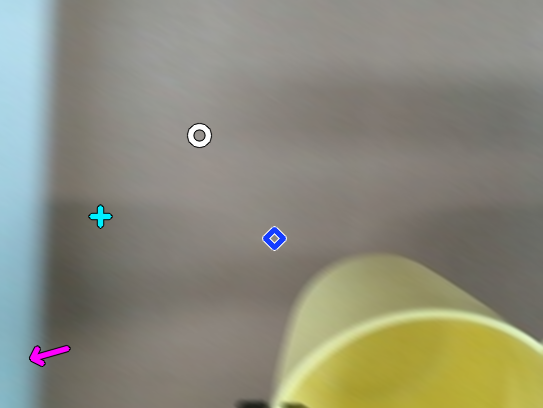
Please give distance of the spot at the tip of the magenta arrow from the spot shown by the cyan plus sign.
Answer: ~3.4 inches
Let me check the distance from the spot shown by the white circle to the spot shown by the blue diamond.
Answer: ~2.5 inches
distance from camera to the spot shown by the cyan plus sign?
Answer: ~13.3 inches
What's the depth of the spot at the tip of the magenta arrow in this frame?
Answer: ~13.9 inches
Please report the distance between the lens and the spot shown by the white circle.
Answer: ~13.0 inches
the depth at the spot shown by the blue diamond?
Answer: ~13.4 inches
